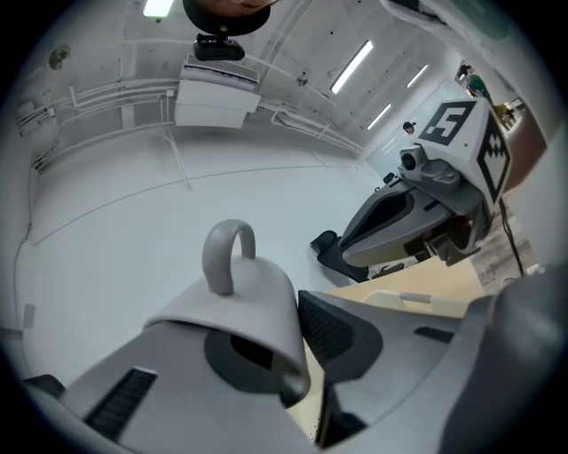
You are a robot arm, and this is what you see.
Prompt: Point to the loop handle.
Response: x=226, y=253

